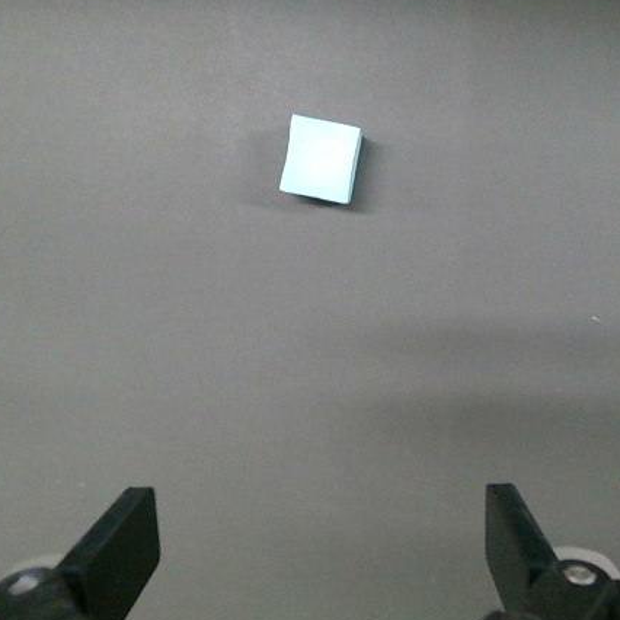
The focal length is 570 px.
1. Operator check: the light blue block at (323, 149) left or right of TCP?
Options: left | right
left
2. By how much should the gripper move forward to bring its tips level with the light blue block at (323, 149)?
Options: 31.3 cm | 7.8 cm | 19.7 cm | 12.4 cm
31.3 cm
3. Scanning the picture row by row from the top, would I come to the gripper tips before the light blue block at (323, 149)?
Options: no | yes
no
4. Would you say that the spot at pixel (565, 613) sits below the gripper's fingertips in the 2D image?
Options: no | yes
yes
